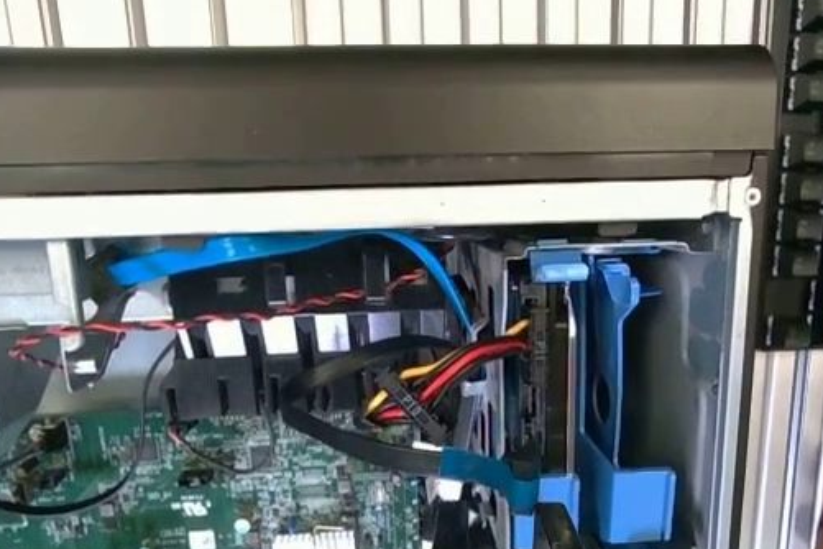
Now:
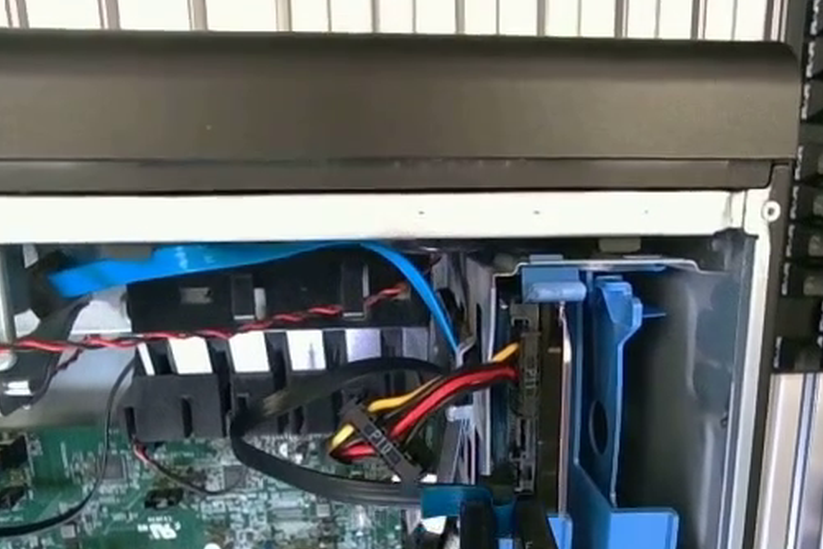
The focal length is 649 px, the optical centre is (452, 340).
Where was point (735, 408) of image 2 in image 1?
[724, 375]
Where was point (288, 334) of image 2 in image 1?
[315, 318]
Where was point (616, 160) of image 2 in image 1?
[614, 153]
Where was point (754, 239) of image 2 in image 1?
[738, 222]
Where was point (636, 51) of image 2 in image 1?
[628, 56]
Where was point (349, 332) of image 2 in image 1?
[370, 316]
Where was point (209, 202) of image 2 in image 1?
[255, 198]
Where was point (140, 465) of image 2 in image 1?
[173, 447]
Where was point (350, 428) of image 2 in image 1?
[384, 393]
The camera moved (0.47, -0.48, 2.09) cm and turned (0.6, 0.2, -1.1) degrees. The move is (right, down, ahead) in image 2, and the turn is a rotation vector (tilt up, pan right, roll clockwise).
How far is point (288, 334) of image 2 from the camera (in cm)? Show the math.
In image 1: (315, 318)
Lens distortion: small
With the camera's turn undone = (315, 318) rotated by (-0.6, -0.2, 1.1) degrees = (313, 322)
Disparity in x = 313 - 288 = 25 px
Pixels from centre = 313 - 452 = -139 px
Depth = (focal length * move right - pixels from centre * move ahead) / disparity = (649 * 0.47 - (-139) * 2.09) / 25 = (305.03 - (-290.51)) / 25 = 595.54 / 25 = 23.8 cm
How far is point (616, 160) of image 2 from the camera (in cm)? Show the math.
In image 1: (614, 153)
Lens distortion: small
With the camera's turn undone = (614, 153) rotated by (-0.6, -0.2, 1.1) degrees = (615, 164)
Disparity in y = 164 - 160 = 4 px, too small to triangulate
Estimated depth ~ 15.9 cm
